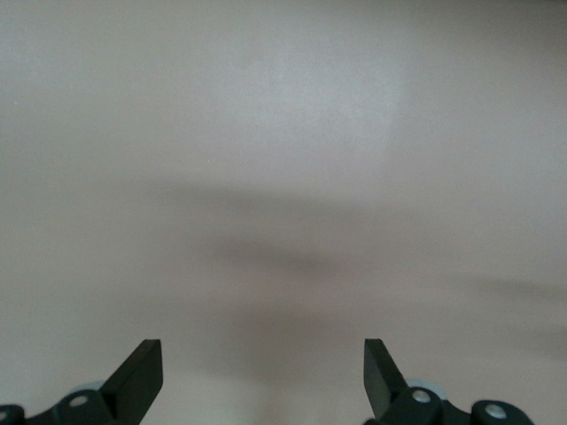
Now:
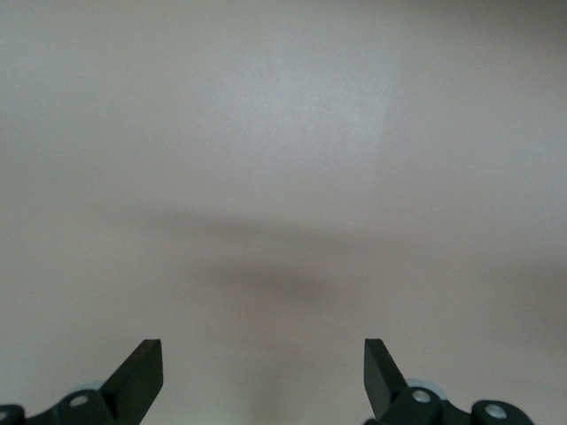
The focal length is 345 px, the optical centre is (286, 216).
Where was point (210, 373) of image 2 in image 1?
[215, 384]
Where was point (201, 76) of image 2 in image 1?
[202, 97]
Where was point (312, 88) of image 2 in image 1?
[315, 109]
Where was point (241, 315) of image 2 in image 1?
[244, 331]
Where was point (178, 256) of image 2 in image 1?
[182, 274]
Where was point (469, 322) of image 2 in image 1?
[471, 339]
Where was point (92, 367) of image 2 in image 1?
[100, 378]
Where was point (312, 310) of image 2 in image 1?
[314, 326]
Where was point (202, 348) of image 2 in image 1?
[206, 361]
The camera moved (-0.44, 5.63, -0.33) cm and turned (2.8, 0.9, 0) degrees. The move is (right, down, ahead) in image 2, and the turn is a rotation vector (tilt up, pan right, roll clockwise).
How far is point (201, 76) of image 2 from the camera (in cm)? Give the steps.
Same point in image 1: (202, 97)
Lens distortion: small
With the camera's turn undone = (202, 97) rotated by (-2.8, -0.9, 0) degrees = (198, 115)
Parallax in y = 115 − 76 = 39 px
Pixels from centre = 115 − 216 = -101 px
Depth = (focal length × move down − pixels from centre × move ahead) ÷ parallax = (345 × 5.63 − (-101) × (-0.33)) ÷ 39 = (1942.35 − 33.33) ÷ 39 = 1909.02 ÷ 39 = 48.9 cm
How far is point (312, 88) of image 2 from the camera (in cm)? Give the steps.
Same point in image 1: (315, 109)
Lens distortion: small
With the camera's turn undone = (315, 109) rotated by (-2.8, -0.9, 0) degrees = (309, 127)
Parallax in y = 127 − 88 = 39 px
Pixels from centre = 127 − 216 = -89 px
Depth = (focal length × move down − pixels from centre × move ahead) ÷ parallax = (345 × 5.63 − (-89) × (-0.33)) ÷ 39 = (1942.35 − 29.37) ÷ 39 = 1912.98 ÷ 39 = 49.1 cm
